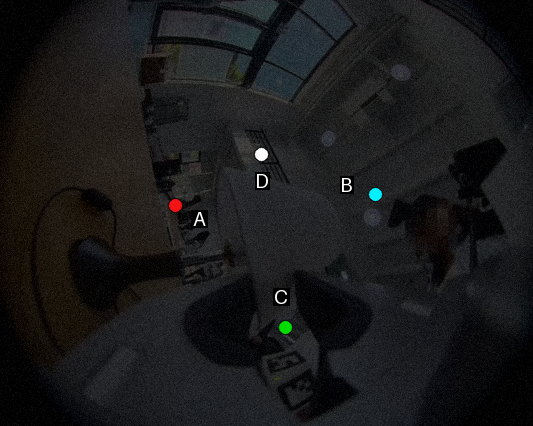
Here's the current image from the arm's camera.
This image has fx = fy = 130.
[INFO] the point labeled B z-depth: 12.0 ft
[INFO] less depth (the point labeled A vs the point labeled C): the point labeled C
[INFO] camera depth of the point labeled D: 12.1 ft
